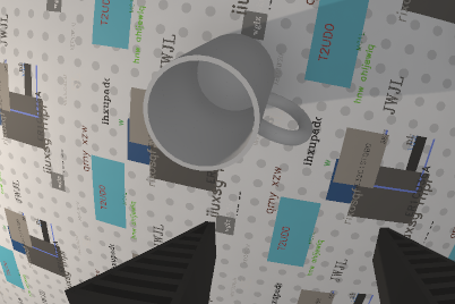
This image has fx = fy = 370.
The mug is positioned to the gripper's left.
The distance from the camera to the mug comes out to 12.6 in.
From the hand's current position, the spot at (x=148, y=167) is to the left.
